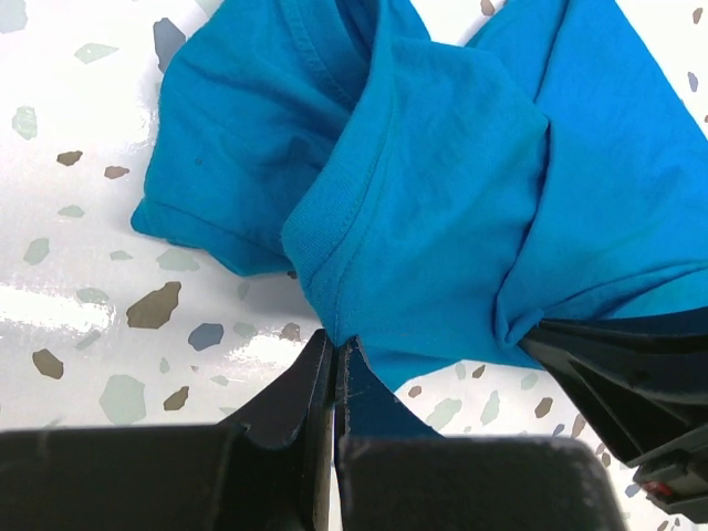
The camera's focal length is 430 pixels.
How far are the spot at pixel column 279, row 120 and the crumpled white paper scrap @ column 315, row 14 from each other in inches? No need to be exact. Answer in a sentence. I can't see the crumpled white paper scrap here.
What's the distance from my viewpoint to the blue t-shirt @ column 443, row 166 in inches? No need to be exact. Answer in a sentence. The camera is 8 in from the blue t-shirt @ column 443, row 166.
